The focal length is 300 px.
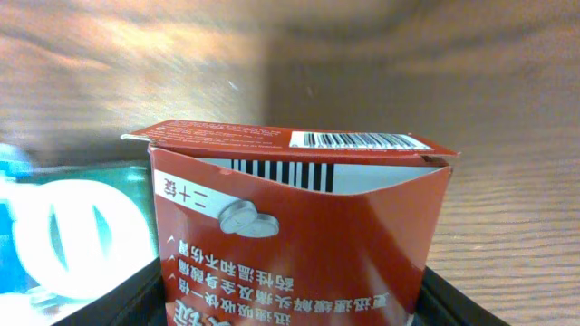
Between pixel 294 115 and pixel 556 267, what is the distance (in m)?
0.167

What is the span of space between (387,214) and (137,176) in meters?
0.123

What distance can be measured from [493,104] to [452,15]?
1.89 inches

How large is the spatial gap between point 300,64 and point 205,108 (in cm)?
5.2

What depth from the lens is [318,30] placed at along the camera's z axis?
14.0cm

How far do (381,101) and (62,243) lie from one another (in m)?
0.169

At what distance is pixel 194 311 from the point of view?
0.070 meters

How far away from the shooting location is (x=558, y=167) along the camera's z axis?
151 mm

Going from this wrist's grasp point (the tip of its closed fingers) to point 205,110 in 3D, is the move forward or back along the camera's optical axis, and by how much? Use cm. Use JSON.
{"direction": "forward", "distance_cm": 5.2}

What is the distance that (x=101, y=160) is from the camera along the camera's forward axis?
0.496 feet

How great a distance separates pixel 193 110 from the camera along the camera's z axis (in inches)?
5.77

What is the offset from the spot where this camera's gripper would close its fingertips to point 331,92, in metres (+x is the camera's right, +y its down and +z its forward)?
(0.022, -0.069, 0.050)

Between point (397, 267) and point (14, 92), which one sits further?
point (14, 92)

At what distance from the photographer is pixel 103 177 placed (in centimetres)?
13.9

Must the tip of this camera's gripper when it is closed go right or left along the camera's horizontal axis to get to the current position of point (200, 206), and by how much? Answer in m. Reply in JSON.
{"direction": "left", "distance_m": 0.018}

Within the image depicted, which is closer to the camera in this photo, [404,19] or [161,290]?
[161,290]

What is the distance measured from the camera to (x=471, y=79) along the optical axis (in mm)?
143

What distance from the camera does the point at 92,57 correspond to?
0.142 meters

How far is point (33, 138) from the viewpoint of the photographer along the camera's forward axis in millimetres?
149

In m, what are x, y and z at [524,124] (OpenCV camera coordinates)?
(0.120, -0.019, 0.147)

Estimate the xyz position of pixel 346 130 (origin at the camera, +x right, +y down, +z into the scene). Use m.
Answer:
(0.030, -0.016, 0.148)

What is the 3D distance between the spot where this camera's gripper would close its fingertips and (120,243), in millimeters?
91

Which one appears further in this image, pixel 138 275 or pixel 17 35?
pixel 17 35

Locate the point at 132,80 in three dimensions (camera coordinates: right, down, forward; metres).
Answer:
(-0.076, -0.040, 0.144)
